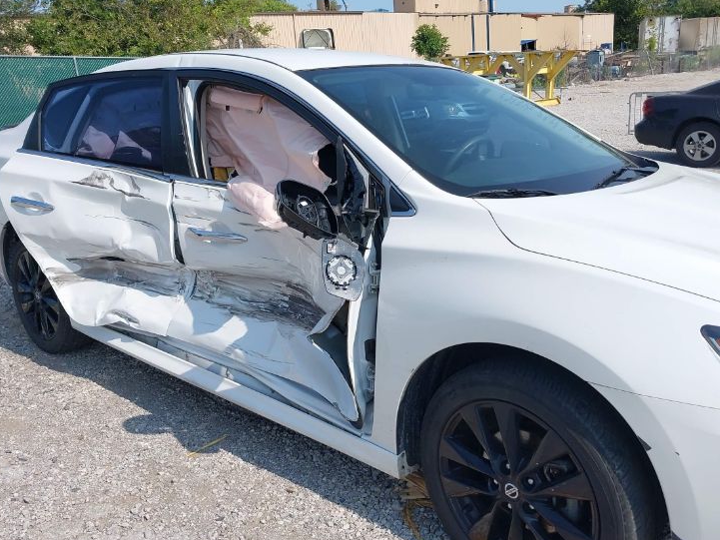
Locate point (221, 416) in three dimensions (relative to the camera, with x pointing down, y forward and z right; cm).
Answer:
(77, 346, -73)

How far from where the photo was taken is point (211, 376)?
10.1 ft

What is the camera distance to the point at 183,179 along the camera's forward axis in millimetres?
3134

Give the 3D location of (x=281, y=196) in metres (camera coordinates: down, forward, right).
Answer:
(-0.28, 2.50, -0.30)

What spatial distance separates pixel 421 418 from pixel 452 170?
0.93 metres

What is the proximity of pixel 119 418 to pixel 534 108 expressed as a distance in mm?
2710

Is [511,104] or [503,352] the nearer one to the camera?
[503,352]

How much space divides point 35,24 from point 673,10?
229 feet

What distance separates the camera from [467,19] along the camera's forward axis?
45.4 m

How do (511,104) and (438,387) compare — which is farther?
(511,104)

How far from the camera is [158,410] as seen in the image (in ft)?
11.6

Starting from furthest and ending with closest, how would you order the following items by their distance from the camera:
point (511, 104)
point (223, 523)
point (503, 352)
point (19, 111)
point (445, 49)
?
1. point (445, 49)
2. point (19, 111)
3. point (511, 104)
4. point (223, 523)
5. point (503, 352)

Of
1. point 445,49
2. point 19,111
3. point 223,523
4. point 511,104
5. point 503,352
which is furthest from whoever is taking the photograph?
point 445,49

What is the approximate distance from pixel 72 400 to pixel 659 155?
10.5m

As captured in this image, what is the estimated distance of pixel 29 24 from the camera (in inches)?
758

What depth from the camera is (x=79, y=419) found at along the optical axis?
11.5ft

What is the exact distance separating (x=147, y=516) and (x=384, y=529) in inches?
38.8

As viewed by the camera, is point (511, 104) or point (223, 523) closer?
point (223, 523)

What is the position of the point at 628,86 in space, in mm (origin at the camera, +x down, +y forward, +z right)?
(-7639, 27579, 11154)

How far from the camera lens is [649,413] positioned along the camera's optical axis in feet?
5.83

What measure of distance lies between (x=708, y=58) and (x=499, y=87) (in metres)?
40.6

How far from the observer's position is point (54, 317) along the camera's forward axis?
13.4 feet

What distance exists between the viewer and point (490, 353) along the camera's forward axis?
7.16 ft
